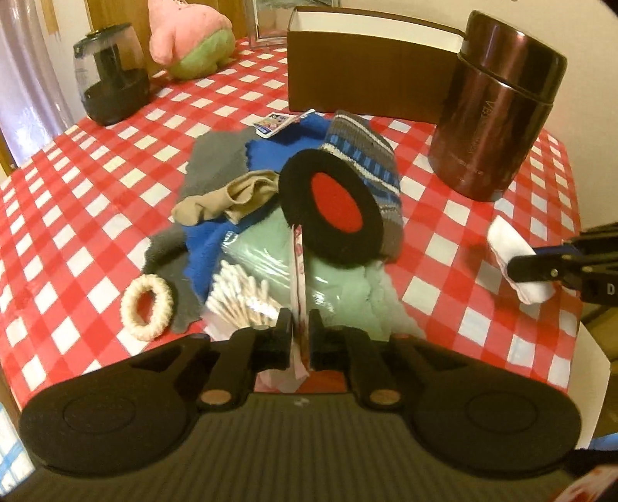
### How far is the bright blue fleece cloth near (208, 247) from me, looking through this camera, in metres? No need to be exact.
0.20 metres or so.

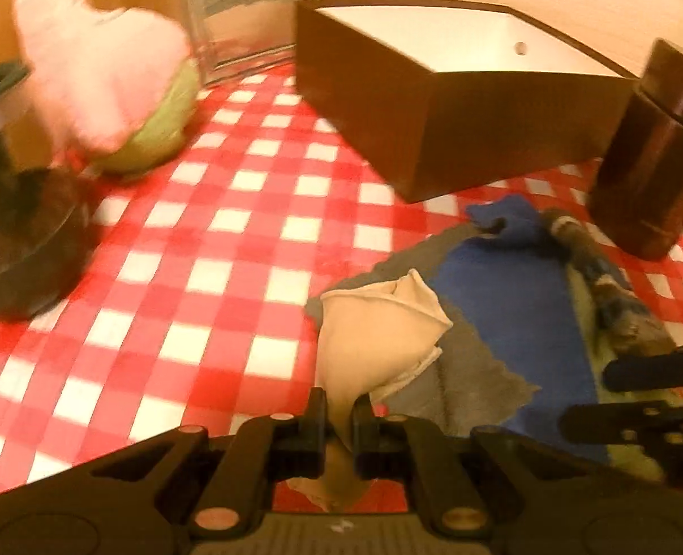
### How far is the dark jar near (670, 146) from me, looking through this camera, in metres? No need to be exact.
0.25 metres or so.

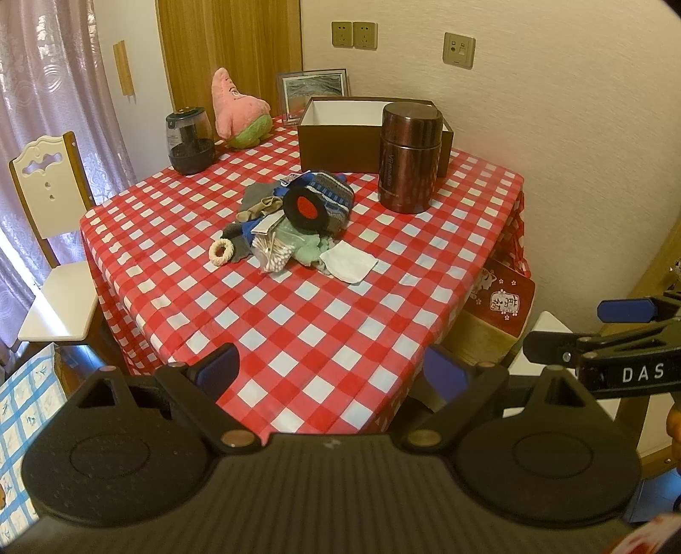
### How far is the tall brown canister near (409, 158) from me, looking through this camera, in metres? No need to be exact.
0.52 metres or so.

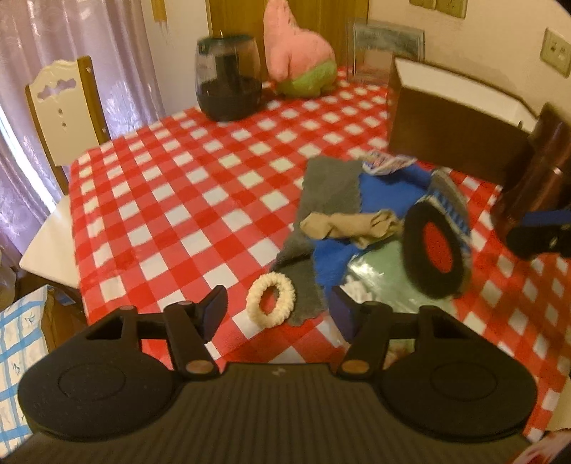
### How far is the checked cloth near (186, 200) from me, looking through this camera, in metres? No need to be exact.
0.33 metres or so.

